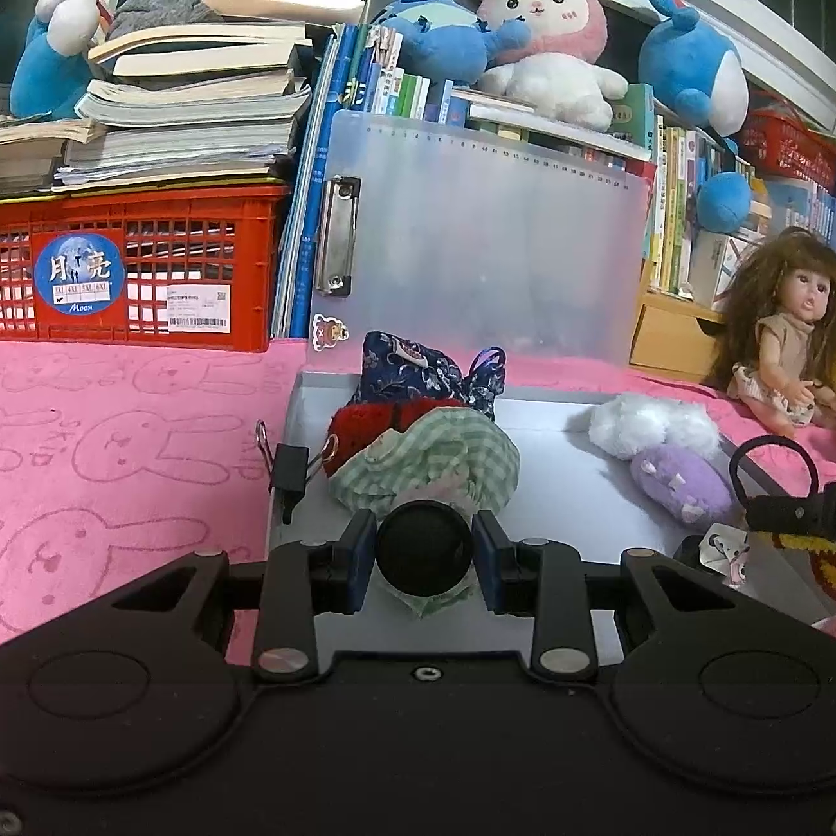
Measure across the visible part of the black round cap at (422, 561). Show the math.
True span ~ 2.9 cm
Opposite edges: (418, 597), (431, 501)
Span in the image = sqrt((431 - 418)**2 + (597 - 501)**2) = 97 px
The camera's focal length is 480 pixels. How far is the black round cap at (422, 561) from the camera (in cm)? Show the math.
Depth = focal length * true span / span in the image = 480 * 2.9 / 97 = 14.4 cm
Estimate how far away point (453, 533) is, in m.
0.136
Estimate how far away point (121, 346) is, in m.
0.365
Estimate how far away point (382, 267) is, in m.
0.398
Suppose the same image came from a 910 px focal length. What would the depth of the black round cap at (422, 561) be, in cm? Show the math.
Depth = focal length * true span / span in the image = 910 * 2.9 / 97 = 27.2 cm
